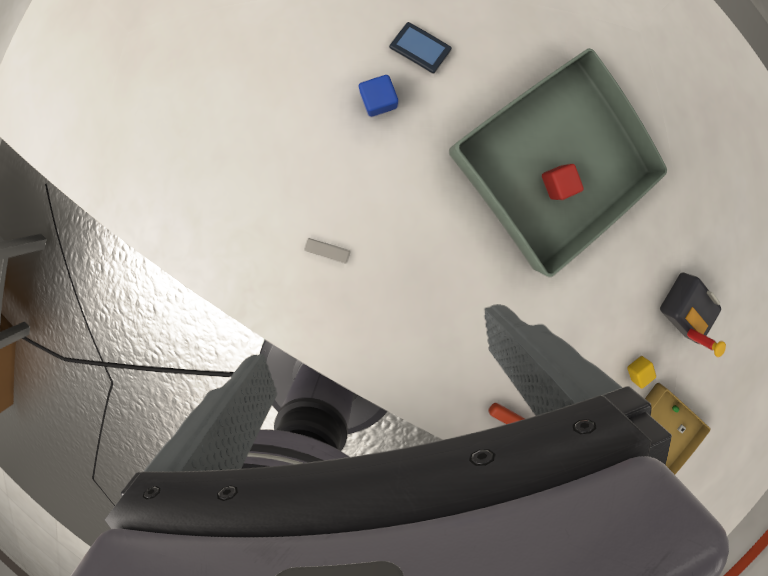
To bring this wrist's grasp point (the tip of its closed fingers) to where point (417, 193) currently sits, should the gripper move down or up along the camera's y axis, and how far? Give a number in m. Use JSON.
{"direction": "up", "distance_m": 0.139}

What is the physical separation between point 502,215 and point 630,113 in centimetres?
21.6

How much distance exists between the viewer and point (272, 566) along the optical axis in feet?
0.145

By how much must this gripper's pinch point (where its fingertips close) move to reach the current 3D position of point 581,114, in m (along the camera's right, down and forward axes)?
(0.245, -0.244, 0.203)

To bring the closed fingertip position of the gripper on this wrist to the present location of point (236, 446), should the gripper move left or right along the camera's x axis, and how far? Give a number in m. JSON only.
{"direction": "left", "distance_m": 0.053}

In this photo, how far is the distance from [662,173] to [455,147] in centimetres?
27.0

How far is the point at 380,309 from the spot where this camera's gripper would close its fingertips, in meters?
0.266

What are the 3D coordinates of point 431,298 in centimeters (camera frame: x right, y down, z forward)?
(5.6, 1.2, 44.5)

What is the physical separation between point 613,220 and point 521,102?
0.569 feet

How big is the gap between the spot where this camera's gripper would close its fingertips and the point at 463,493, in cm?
12.9

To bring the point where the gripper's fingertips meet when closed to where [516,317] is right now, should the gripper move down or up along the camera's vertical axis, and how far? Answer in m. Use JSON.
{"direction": "up", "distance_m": 0.020}

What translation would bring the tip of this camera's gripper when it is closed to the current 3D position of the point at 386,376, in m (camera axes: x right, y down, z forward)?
(0.007, 0.079, 0.286)

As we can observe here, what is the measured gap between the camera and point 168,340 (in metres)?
1.281

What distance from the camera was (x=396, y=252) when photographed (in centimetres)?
43.3

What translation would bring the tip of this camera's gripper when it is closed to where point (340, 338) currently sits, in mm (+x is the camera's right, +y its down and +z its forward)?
(-49, 29, 274)

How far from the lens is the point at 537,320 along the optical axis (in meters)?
0.451

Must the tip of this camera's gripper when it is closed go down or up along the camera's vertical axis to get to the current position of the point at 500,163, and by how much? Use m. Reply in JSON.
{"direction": "up", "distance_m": 0.175}

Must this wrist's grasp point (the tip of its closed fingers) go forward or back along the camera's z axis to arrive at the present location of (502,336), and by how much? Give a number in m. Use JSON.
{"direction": "back", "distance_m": 0.032}

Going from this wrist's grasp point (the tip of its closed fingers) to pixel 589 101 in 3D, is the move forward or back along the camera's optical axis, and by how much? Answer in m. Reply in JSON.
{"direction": "forward", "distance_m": 0.199}

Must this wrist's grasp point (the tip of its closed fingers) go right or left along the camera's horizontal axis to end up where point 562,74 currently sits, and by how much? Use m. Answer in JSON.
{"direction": "right", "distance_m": 0.221}
